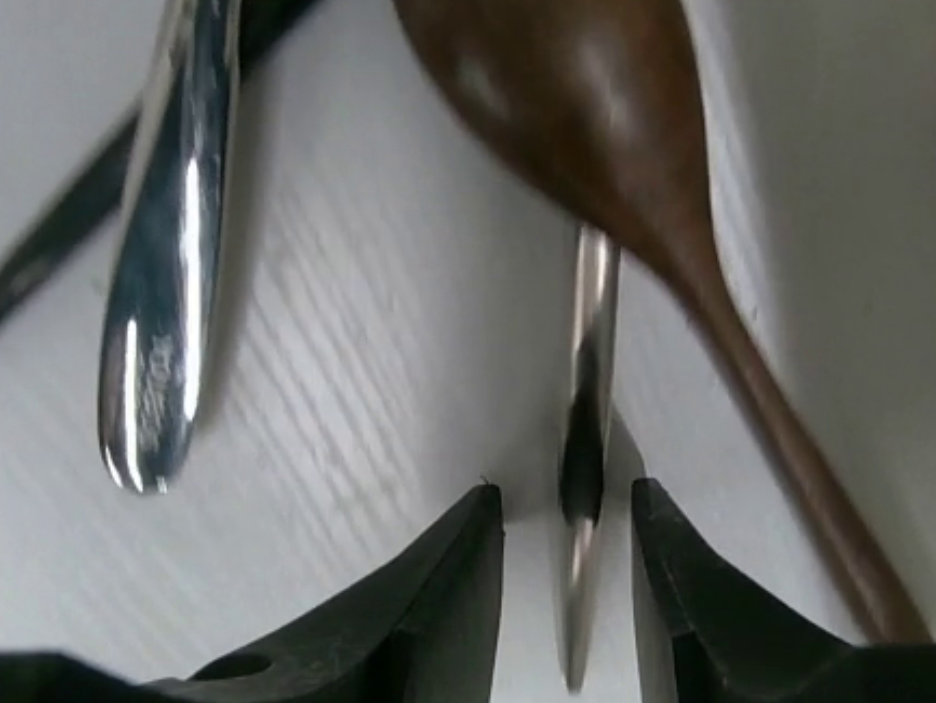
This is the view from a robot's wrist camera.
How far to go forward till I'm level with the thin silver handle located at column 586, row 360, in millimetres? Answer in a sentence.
In the gripper's forward direction, the gap from the tips to the thin silver handle located at column 586, row 360 measures 11 millimetres.
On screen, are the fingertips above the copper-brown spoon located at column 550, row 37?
No.
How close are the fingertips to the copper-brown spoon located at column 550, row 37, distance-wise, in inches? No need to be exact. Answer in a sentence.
The gap from the gripper tips to the copper-brown spoon located at column 550, row 37 is around 3 inches.
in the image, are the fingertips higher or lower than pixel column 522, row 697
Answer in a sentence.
In the image, the fingertips appear higher than pixel column 522, row 697.
